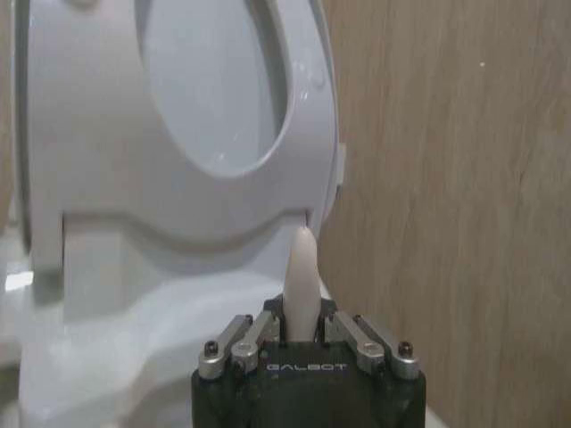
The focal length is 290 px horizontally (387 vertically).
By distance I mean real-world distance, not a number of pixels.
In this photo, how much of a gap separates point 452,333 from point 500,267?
5.49 inches

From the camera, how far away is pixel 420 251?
2.147 feet

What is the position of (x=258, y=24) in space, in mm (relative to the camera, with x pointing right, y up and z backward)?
(-43, 226, -448)

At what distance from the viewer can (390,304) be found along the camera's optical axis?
711mm

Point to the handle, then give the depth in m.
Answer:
[301,268], 0.171 m

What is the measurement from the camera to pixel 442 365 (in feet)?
2.01

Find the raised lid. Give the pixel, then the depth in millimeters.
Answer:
(205,80), 405 millimeters

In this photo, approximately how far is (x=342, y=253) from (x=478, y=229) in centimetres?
35.0

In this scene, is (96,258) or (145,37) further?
(145,37)

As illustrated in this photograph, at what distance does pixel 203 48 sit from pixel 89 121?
0.641 ft

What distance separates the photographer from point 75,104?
255 mm

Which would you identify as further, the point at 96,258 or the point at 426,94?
the point at 426,94

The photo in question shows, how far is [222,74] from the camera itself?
0.42 m

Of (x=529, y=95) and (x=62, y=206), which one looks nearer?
(x=62, y=206)

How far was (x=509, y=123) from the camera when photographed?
1.727ft

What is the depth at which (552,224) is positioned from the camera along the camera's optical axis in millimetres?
479

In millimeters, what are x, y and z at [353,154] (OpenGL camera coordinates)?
(187, 132, -801)

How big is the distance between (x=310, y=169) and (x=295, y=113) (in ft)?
0.21

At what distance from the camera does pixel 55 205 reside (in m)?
0.26
